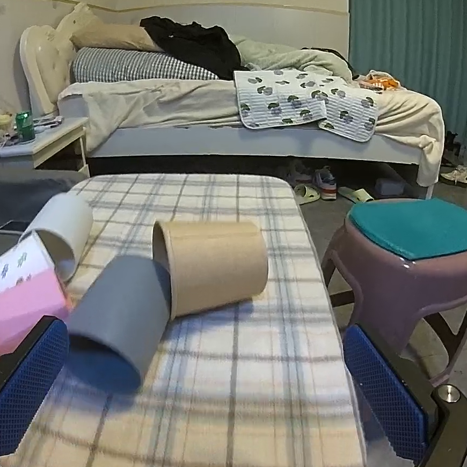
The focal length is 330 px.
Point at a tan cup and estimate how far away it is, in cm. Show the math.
Location: (216, 267)
Edge pixels: (203, 221), (224, 305)
Span in pixels = sqrt((224 - 203)^2 + (305 - 221)^2) = 87 px
Actual span ≈ 7.5 cm
Distance from the camera = focal length * actual span / span in pixels = 330 * 7.5 / 87 = 28.4 cm
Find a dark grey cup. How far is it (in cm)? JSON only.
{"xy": [119, 320], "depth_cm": 20.9}
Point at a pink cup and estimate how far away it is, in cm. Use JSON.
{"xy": [15, 318], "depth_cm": 22.1}
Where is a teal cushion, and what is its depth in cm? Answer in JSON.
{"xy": [421, 228], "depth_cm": 50.0}
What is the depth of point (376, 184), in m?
1.713
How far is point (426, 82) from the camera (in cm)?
253.9
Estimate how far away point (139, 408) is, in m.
0.211
